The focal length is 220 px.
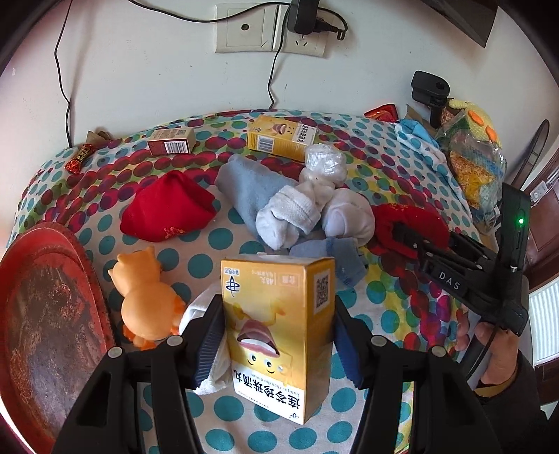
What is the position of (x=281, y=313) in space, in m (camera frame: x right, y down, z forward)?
(0.002, 0.029, 0.083)

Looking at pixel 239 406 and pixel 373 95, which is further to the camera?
pixel 373 95

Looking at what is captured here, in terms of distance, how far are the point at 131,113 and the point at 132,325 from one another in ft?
1.078

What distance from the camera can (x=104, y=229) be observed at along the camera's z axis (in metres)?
0.192

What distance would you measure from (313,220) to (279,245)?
3.6 cm

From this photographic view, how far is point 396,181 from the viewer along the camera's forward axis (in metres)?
0.281

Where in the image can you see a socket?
[304, 43]

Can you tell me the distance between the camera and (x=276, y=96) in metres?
0.309

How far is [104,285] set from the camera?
6.47 inches

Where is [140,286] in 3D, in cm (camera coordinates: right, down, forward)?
(-10.2, 3.4, 13.5)

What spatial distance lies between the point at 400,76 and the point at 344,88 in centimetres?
13.8

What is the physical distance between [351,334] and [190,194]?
0.154 meters

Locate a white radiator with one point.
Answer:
(545,321)

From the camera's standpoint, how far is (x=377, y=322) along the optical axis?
0.598ft

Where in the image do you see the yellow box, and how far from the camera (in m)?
[277, 328], 0.085 m

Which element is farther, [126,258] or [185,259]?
[185,259]

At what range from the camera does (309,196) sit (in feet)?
0.556

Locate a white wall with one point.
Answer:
(146,70)

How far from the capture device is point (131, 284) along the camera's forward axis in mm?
134

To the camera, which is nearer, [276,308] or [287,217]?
[276,308]

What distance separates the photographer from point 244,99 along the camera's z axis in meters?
0.300
